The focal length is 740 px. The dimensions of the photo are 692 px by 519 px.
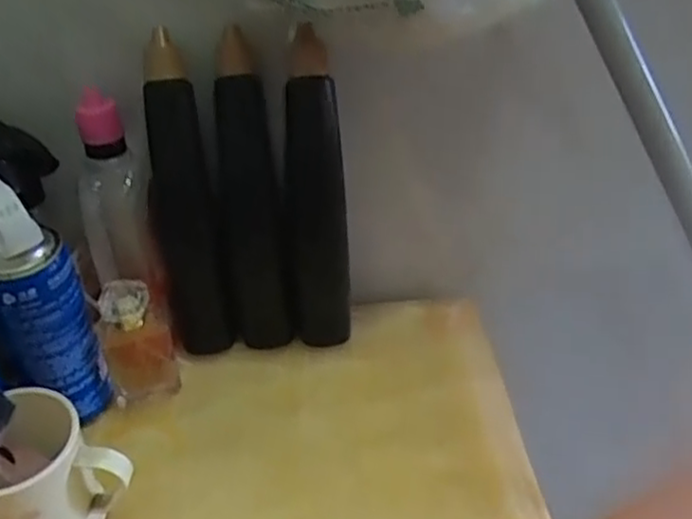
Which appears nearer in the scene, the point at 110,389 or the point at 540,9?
the point at 540,9

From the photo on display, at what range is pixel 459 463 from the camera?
549mm

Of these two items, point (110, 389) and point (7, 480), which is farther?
point (110, 389)

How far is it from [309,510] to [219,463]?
0.261ft

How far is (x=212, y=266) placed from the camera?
0.599 meters

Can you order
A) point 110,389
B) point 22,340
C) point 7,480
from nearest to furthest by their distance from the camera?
point 7,480 → point 22,340 → point 110,389

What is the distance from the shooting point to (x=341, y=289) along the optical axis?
0.618 metres

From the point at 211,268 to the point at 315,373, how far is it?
0.122m

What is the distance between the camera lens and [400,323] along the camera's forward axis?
2.132 feet

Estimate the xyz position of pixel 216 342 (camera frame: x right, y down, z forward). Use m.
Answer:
(-0.110, 0.071, 0.629)

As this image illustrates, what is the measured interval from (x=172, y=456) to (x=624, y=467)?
0.507 metres

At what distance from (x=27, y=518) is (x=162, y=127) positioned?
0.277 meters

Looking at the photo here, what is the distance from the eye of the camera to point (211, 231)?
58.3cm

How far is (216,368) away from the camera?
2.029ft

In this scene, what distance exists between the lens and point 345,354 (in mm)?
631

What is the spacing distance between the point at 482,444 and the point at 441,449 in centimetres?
3.7

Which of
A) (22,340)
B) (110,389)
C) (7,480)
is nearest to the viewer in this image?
(7,480)

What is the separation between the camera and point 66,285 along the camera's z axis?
1.678 feet

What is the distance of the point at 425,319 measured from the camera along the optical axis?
2.159 ft

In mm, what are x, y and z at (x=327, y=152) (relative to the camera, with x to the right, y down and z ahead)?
(-14, -80, 546)

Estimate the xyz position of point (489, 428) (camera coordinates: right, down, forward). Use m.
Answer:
(0.114, 0.134, 0.586)

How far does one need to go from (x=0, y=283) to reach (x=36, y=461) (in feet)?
0.393

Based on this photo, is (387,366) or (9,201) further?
(387,366)
